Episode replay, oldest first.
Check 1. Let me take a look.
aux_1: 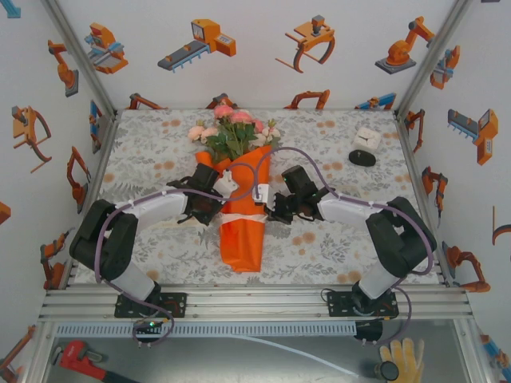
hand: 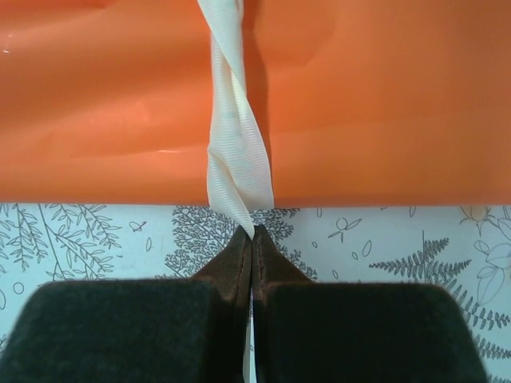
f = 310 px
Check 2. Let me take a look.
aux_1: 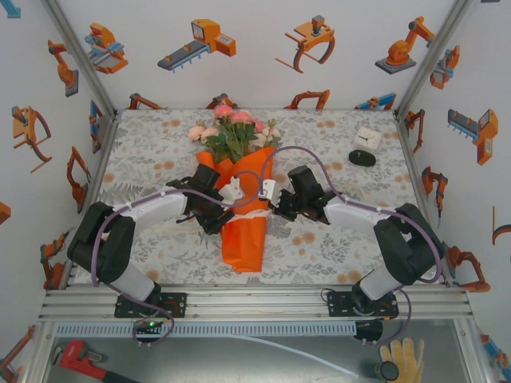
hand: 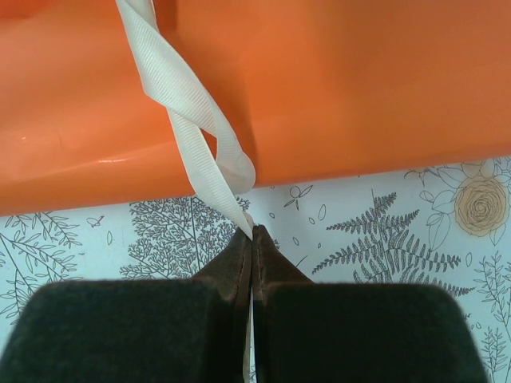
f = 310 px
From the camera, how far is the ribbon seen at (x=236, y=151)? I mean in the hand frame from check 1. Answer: Roughly 131 millimeters
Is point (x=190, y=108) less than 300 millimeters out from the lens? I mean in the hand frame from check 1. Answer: Yes
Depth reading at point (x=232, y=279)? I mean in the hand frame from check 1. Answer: Roughly 81 millimeters
